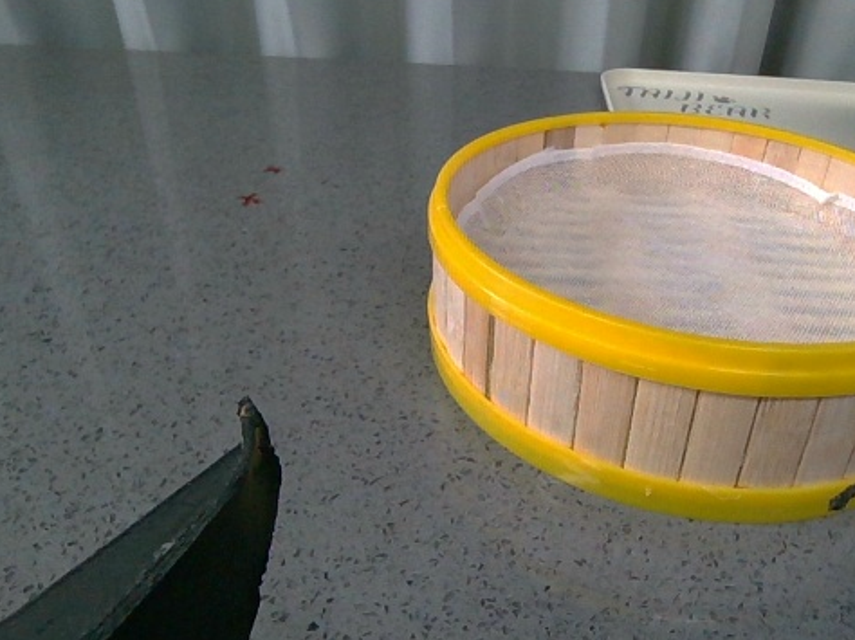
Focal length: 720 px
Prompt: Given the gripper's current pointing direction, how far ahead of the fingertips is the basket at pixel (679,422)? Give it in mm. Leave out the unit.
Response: 93

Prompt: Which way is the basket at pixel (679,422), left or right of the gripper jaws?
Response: right

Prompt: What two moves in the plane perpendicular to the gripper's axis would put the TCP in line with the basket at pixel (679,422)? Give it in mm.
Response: 43 to the right, 68 down

